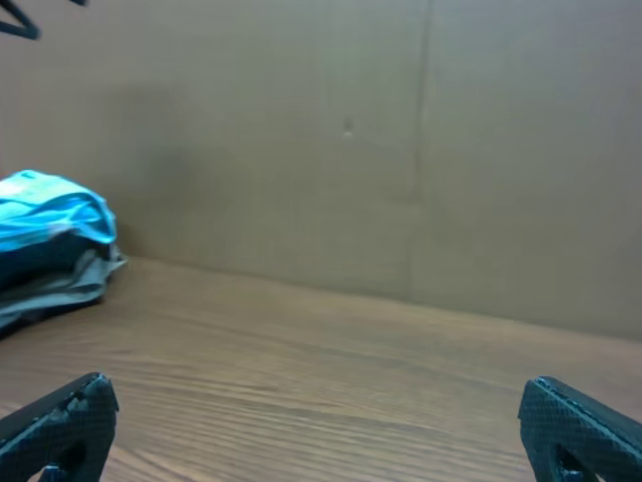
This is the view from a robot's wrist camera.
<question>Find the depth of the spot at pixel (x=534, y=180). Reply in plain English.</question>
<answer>In this image, the depth of the spot at pixel (x=534, y=180) is roughly 55.4 centimetres.</answer>
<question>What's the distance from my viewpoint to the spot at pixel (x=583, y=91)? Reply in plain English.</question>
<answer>In this image, the depth of the spot at pixel (x=583, y=91) is roughly 50.8 centimetres.</answer>
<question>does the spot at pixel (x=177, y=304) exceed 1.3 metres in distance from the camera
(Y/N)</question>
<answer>N</answer>
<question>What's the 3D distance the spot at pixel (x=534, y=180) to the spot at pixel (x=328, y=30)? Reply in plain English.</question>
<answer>The estimated distance from the spot at pixel (x=328, y=30) to the spot at pixel (x=534, y=180) is 33.5 centimetres.</answer>
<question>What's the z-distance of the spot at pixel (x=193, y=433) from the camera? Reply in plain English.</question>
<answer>Looking through the camera, the spot at pixel (x=193, y=433) is about 39.4 centimetres away.</answer>
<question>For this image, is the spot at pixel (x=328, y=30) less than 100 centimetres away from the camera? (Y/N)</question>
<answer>Y</answer>
